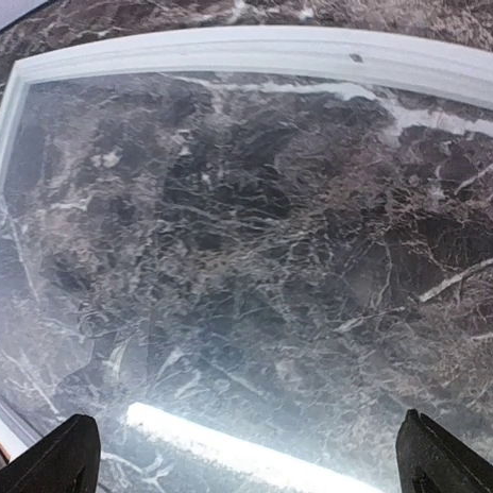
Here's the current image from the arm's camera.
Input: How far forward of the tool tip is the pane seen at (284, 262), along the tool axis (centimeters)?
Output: 8.8
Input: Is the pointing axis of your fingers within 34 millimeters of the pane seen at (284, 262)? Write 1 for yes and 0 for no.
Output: 1
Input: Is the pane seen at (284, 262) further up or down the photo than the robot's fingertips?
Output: up
